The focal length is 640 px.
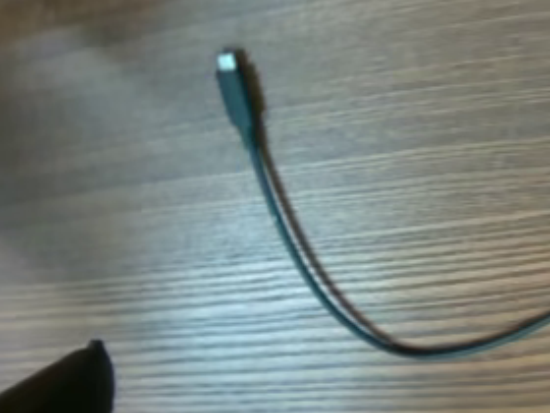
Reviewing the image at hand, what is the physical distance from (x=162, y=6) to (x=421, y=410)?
0.222m

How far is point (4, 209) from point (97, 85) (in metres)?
0.096

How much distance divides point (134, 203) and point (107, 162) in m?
0.023

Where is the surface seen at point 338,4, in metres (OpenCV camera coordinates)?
(0.023, -0.074, 0.228)

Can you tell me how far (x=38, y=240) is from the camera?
344 mm

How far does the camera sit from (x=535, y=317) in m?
0.267

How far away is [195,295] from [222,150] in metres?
0.085

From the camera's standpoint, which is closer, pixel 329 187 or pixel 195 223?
pixel 329 187

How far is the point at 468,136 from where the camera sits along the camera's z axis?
236 millimetres

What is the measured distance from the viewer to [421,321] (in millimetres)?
289

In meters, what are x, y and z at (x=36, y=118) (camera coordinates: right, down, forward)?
(-0.105, -0.040, 0.305)

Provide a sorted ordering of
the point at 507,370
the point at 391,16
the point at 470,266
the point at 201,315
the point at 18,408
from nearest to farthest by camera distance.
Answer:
the point at 18,408
the point at 391,16
the point at 470,266
the point at 507,370
the point at 201,315

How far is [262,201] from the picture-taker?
28.5cm

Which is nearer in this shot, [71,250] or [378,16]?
[378,16]

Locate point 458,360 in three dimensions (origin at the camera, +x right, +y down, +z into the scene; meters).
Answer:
(0.086, 0.072, 0.294)

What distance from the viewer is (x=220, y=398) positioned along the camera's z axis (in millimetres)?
360

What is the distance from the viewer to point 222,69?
0.253 m

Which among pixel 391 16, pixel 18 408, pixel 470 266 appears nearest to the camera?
pixel 18 408

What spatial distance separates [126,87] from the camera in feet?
0.917

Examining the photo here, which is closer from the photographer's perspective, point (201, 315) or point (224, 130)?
point (224, 130)

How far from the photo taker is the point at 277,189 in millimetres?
280

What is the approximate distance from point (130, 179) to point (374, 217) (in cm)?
11.3

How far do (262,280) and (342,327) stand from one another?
1.73 inches
